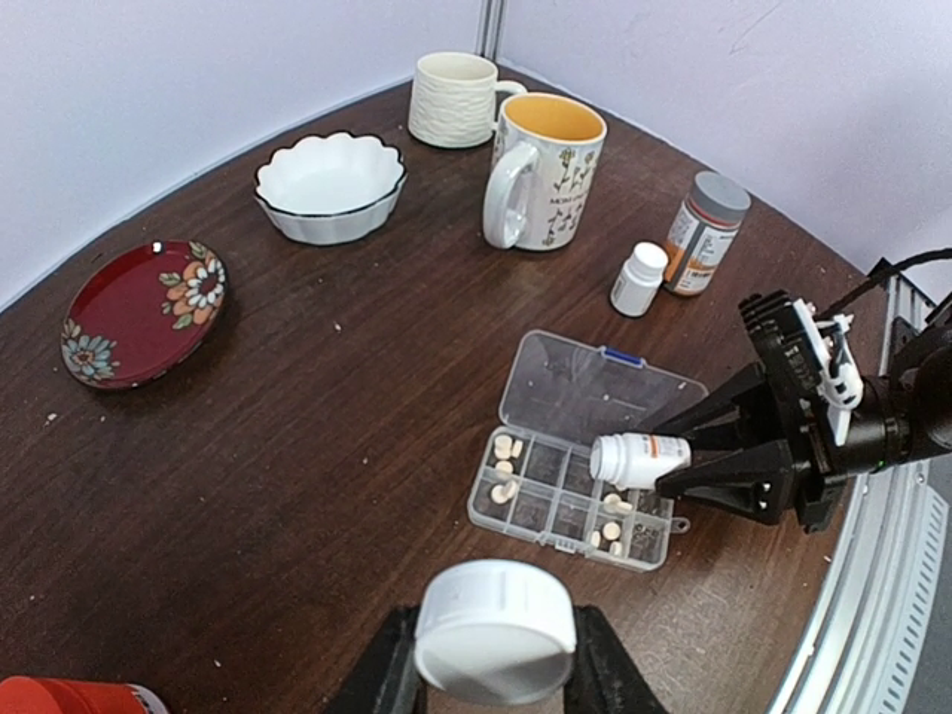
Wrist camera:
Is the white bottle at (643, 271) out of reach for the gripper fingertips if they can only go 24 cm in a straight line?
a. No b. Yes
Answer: b
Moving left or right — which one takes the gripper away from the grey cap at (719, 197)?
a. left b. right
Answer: a
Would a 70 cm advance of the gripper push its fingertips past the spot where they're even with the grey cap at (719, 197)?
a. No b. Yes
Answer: b
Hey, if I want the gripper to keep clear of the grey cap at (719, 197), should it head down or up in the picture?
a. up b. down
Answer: b
